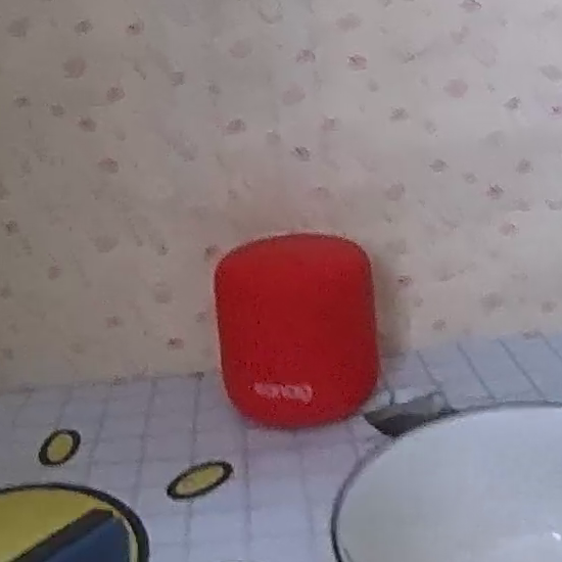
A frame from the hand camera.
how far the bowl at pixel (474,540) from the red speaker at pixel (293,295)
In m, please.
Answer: That's roughly 0.146m.
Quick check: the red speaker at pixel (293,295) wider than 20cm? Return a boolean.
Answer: False
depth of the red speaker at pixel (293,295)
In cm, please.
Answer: 34.2cm.
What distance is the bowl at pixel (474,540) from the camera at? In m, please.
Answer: 0.248m from the camera.
